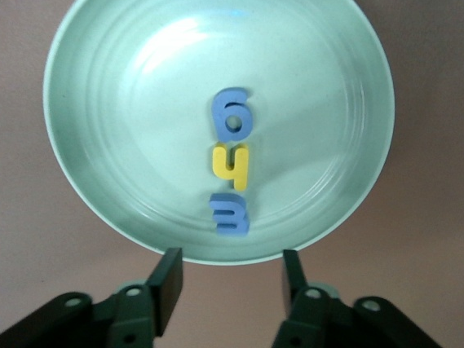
offset from gripper axis to the green plate seen at (166,32) (cm) = left by 3.8; up by 13.1
the green plate seen at (166,32) along-axis offset from the fingertips (cm) = 2.5
